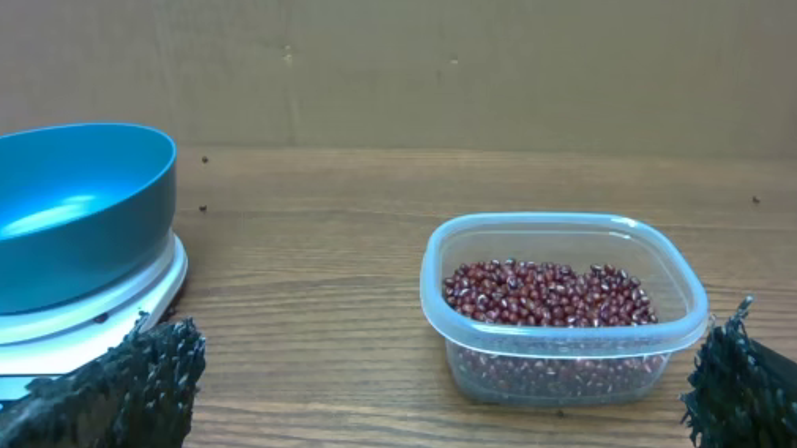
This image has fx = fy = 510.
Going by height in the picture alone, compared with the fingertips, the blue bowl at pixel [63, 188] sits higher.
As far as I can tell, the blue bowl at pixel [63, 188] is 39.5 cm from the camera.
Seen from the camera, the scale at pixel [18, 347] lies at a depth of 29.7 cm.
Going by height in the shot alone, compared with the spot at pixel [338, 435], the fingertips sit higher.
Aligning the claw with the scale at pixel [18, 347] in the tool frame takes 25.6 cm left and 15.0 cm down.
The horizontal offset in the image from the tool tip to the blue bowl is 30.6 cm left.
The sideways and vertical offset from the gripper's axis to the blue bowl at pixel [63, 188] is 30.6 cm left and 11.0 cm down.
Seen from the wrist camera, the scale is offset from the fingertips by 25.6 cm left.
